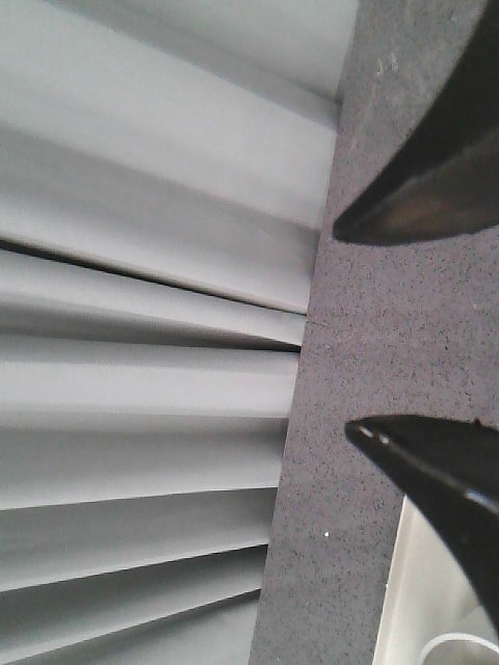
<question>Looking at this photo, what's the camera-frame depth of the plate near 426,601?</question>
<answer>490 mm</answer>
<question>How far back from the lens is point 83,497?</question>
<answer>538 mm</answer>
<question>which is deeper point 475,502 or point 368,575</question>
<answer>point 368,575</answer>
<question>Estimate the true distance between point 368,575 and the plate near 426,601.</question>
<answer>75 mm</answer>
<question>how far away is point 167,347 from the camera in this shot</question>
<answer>583 mm</answer>
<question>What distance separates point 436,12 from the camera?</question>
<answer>540 mm</answer>
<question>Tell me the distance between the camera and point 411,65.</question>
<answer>564 mm</answer>
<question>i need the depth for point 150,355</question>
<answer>560 mm</answer>
